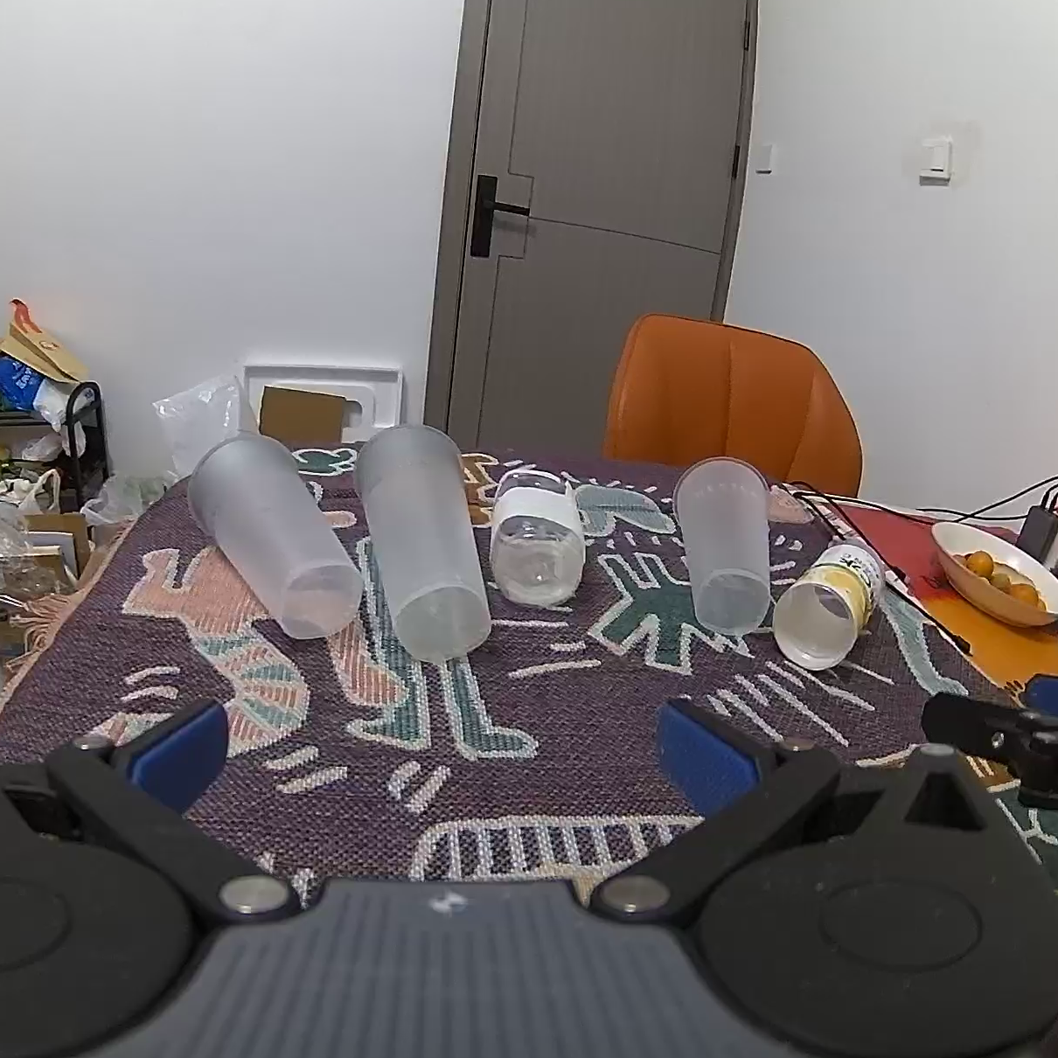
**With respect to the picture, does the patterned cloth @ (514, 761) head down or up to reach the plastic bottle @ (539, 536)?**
up

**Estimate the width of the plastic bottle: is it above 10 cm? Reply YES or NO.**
NO

